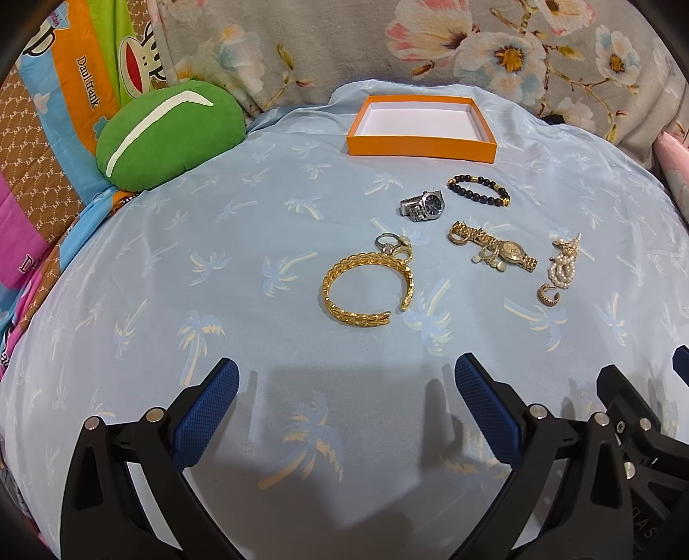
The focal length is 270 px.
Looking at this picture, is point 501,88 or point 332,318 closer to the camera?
point 332,318

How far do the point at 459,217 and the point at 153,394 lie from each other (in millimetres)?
277

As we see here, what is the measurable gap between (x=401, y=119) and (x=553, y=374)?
1.480 feet

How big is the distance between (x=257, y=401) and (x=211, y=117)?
0.56 metres

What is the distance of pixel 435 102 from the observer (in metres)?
0.40

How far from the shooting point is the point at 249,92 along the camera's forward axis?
1.566 ft

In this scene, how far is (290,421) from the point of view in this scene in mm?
117

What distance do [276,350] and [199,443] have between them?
8.1cm

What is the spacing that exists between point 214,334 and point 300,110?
1.703 feet

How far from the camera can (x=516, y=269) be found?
16.8 centimetres

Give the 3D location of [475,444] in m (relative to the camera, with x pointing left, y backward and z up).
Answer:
(-0.062, -0.097, -0.078)

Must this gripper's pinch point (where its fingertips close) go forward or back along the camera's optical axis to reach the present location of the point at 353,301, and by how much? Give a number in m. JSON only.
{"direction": "forward", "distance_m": 0.035}

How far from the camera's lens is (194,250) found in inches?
8.96

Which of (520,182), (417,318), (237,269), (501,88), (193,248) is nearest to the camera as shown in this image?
(417,318)

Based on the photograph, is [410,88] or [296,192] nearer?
[296,192]

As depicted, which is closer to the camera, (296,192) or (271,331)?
(271,331)

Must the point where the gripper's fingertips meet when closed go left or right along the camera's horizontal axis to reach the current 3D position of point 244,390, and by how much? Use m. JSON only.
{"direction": "left", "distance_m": 0.055}

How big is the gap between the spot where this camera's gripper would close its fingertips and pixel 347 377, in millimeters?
16

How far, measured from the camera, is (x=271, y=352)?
5.75 inches

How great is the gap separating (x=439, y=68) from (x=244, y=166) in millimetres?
438

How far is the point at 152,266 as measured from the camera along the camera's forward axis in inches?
8.63

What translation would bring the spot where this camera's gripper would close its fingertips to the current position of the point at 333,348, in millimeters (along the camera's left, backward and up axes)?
(6, -14, -4)

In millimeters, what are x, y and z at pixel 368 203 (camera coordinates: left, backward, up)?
(-23, -246, 73)

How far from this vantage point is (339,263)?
186mm

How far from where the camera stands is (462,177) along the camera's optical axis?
0.26m

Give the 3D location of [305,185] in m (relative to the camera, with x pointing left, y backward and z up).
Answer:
(0.045, -0.289, 0.109)

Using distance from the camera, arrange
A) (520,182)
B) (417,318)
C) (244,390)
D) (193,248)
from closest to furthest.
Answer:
1. (244,390)
2. (417,318)
3. (193,248)
4. (520,182)
